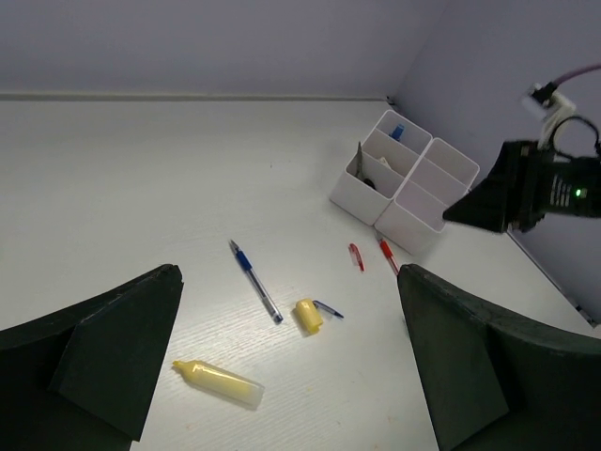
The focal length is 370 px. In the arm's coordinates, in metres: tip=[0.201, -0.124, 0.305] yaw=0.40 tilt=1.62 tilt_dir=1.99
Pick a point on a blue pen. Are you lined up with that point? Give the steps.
Blue pen: pixel (240, 257)
Where the gripper would land if lowered straight down: (198, 439)
Gap right in the picture ≈ 0.015 m
Gap up in the picture ≈ 0.221 m
Picture right, in the arm's axes = (cos(yaw), sin(yaw)) = (cos(0.40), sin(0.40)) = (0.921, 0.389)
Picture up, in the arm's axes = (-sin(yaw), cos(yaw)) = (-0.389, 0.921)
Move = gap right × picture right + gap up × picture up = 0.015 × (0.921, 0.389) + 0.221 × (-0.389, 0.921) = (-0.072, 0.209) m
Goal = tip + move = (0.201, -0.124) + (-0.072, 0.209) = (0.129, 0.085) m
Length of the move = √((-0.072)² + 0.209²) = 0.221 m
Lined up (within 0.02 m)? 0.221 ≥ 0.02, so no
